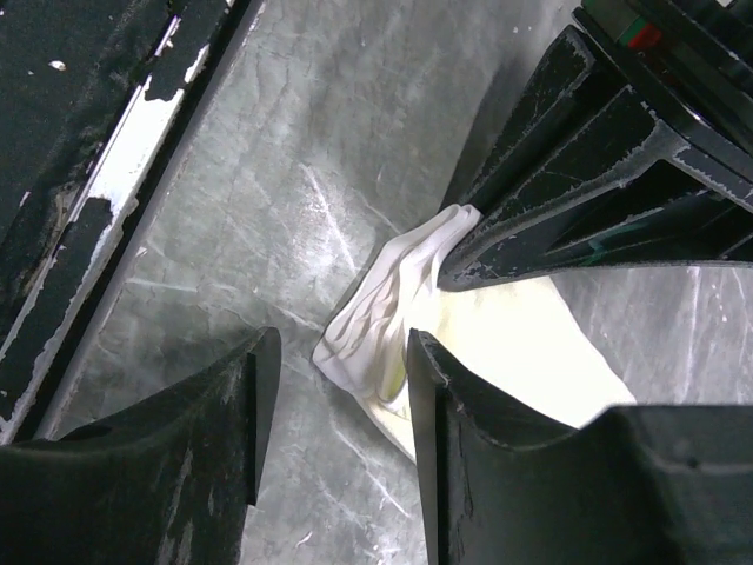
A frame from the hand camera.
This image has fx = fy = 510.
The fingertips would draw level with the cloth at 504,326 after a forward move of 2.7 centimeters.
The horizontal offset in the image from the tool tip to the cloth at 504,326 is 5.8 centimeters right.
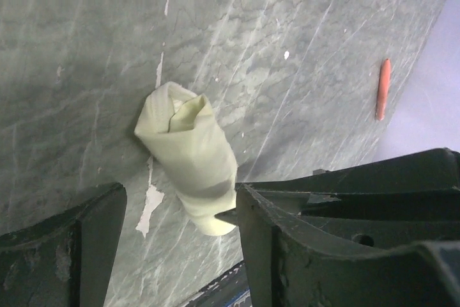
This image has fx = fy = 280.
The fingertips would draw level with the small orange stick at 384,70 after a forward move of 25.0 centimeters.
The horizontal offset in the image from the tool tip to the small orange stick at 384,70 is 27.3 centimeters right.
